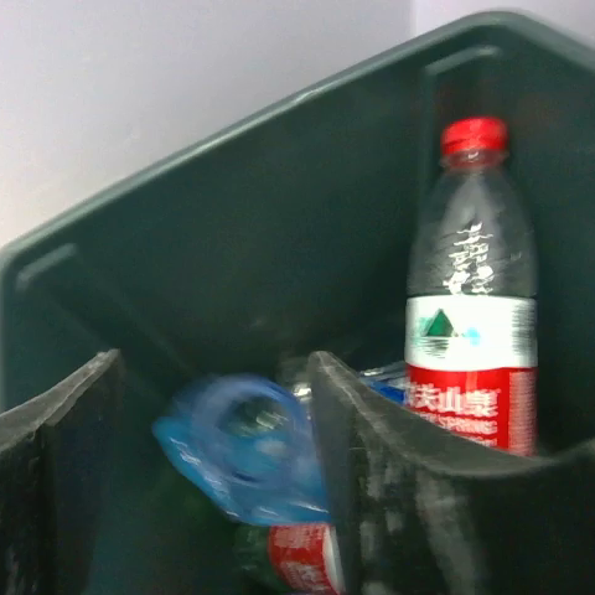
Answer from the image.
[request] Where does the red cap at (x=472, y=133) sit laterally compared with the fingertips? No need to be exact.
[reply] right by 14 centimeters
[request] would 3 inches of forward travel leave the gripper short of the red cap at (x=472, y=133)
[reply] yes
